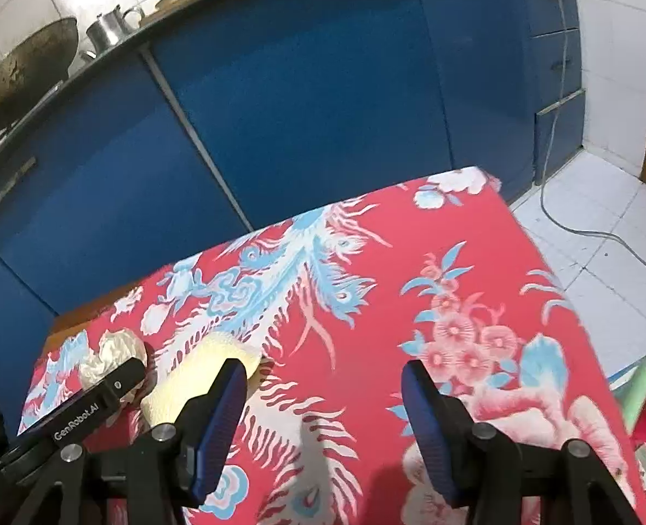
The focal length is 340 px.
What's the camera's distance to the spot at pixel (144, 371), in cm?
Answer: 21.4 centimetres
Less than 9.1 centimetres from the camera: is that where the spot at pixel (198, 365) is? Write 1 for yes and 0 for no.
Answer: 0
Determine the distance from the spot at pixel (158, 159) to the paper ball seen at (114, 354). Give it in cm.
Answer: 33.1 centimetres
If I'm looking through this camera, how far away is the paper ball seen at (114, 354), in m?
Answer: 0.204 metres
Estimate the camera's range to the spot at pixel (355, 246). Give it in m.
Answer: 0.250 metres
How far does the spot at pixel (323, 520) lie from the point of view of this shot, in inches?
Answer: 5.1 inches
